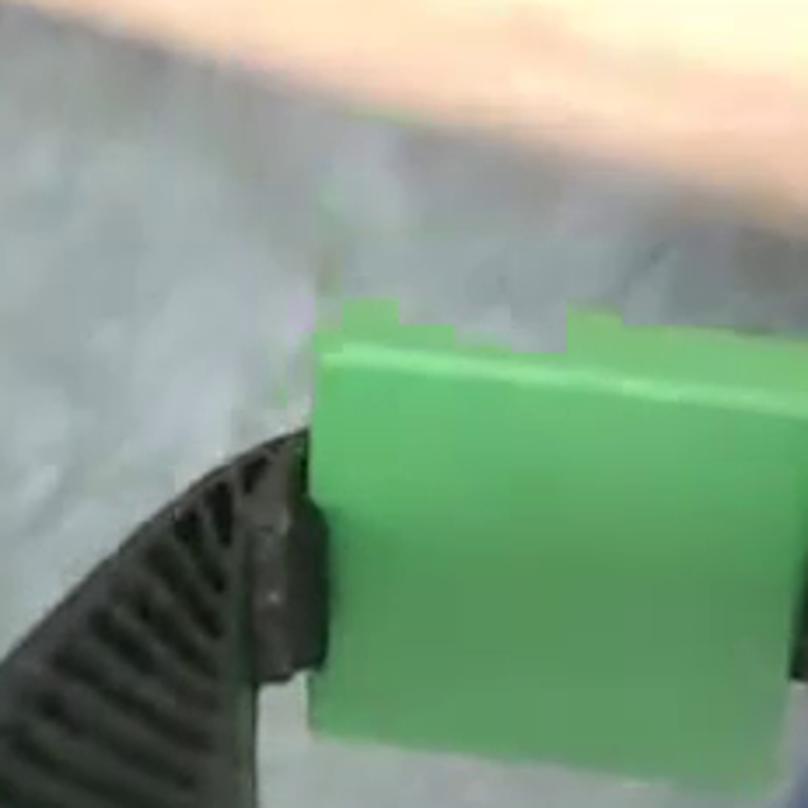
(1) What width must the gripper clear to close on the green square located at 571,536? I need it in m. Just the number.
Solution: 0.038
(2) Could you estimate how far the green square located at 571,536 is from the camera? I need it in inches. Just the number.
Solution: 4.8
